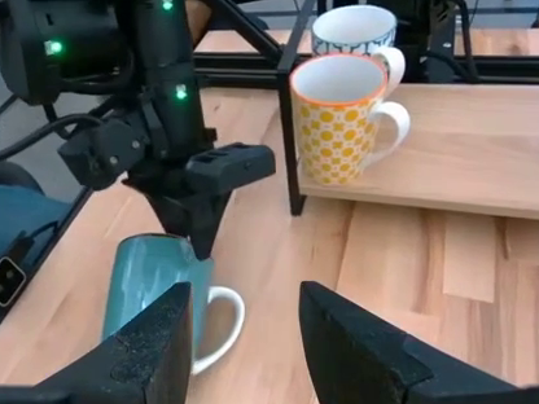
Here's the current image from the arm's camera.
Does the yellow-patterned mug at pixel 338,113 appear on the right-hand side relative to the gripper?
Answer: Yes.
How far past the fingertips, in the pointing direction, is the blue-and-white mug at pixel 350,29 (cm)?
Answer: Along where the gripper points, the separation between its tips and the blue-and-white mug at pixel 350,29 is 37.2 centimeters.
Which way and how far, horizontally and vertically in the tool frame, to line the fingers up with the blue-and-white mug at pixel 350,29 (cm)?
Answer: To line the gripper up with the blue-and-white mug at pixel 350,29 in its own frame, it should move 13.0 centimeters to the right and 9.2 centimeters up.
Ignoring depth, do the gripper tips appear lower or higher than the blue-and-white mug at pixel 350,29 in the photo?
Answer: In the photo, the gripper tips appear lower than the blue-and-white mug at pixel 350,29.
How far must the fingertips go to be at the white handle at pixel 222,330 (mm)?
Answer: Measured at the fingertips, my distance to the white handle at pixel 222,330 is 309 millimeters.
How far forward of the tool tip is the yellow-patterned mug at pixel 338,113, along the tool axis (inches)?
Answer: The axial distance from the jaws to the yellow-patterned mug at pixel 338,113 is 10.6 inches.
